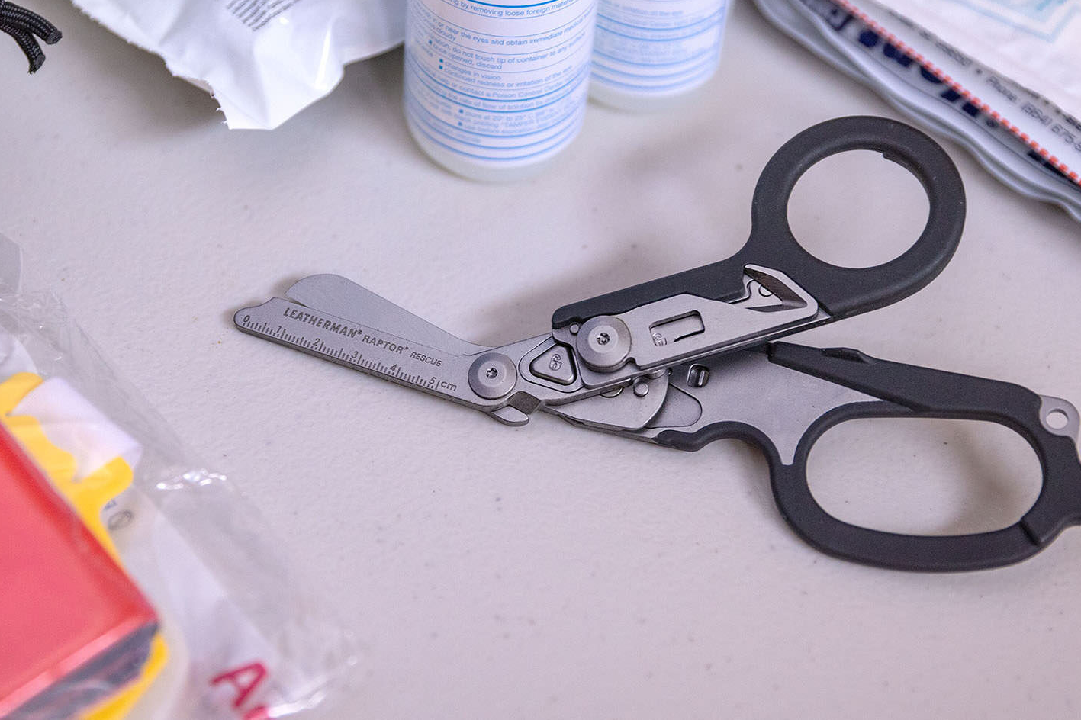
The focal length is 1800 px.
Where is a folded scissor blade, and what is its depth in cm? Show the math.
Position in the image: (370, 351)
Endpoints: (242, 309), (526, 416)
Apparent size = sqrt((526 - 242)^2 + (416 - 309)^2) = 303 px
True size ≈ 6.0 cm
Distance from the camera = focal length * true size / apparent size = 1800 * 6.0 / 303 = 35.6 cm
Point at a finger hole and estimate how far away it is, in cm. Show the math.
Position in the image: (924, 474)
Endpoints: (808, 470), (1040, 480)
Apparent size = sqrt((1040 - 808)^2 + (480 - 470)^2) = 232 px
True size ≈ 4.5 cm
Distance from the camera = focal length * true size / apparent size = 1800 * 4.5 / 232 = 34.9 cm
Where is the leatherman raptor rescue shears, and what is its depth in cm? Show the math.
Position in the image: (733, 361)
Endpoints: (239, 312), (1069, 403)
Apparent size = sqrt((1069 - 239)^2 + (403 - 312)^2) = 835 px
True size ≈ 16.0 cm
Distance from the camera = focal length * true size / apparent size = 1800 * 16.0 / 835 = 34.5 cm
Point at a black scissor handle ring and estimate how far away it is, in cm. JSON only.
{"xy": [915, 403], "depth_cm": 34.3}
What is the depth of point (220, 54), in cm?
37.9
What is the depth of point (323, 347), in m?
0.355
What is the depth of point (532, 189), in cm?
39.0
